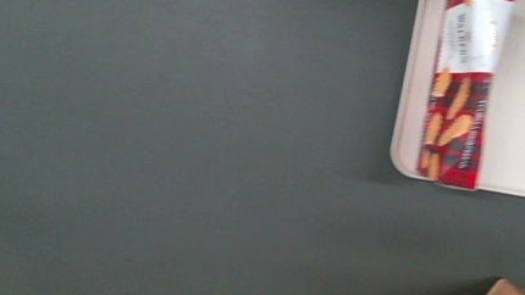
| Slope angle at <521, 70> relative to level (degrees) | 0 |
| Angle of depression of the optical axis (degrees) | 80 |
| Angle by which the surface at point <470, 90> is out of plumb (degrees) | 16 |
